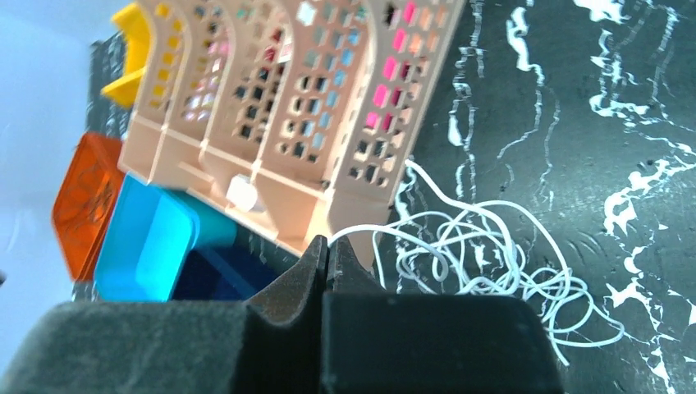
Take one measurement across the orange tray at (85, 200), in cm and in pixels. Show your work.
Physical span: about 21.4 cm
Edge pixels: (66, 264), (106, 137)
Span in the image = sqrt((106 - 66)^2 + (264 - 137)^2) = 133 px
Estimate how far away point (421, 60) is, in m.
0.291
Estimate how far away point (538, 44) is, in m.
0.263
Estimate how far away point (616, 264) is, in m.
0.222
